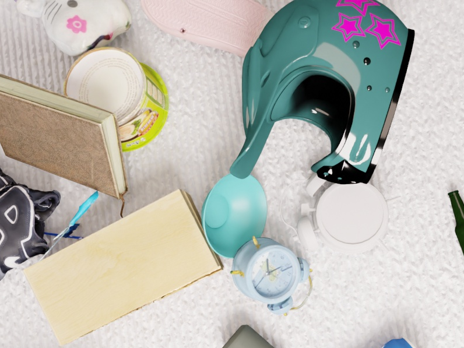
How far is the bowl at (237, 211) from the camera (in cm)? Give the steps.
Edge pixels: (231, 174), (231, 258)
True size ≈ 12.0 cm
Size in the image = 258 - 174 = 84 px
Focal length ≈ 530 px
Distance from the camera = focal length · true size / size in the image = 530 · 12.0 / 84 = 75.7 cm
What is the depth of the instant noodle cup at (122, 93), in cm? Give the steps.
Edge pixels: (80, 56), (159, 133)
True size ≈ 16.1 cm
Size in the image = √((159 - 80)² + (133 - 56)²) = 110 px
Distance from the camera = focal length · true size / size in the image = 530 · 16.1 / 110 = 77.6 cm
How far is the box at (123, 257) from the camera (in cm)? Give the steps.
Edge pixels: (40, 307), (202, 227)
True size ≈ 25.6 cm
Size in the image = √((202 - 40)² + (307 - 227)²) = 181 px
Distance from the camera = focal length · true size / size in the image = 530 · 25.6 / 181 = 75.0 cm
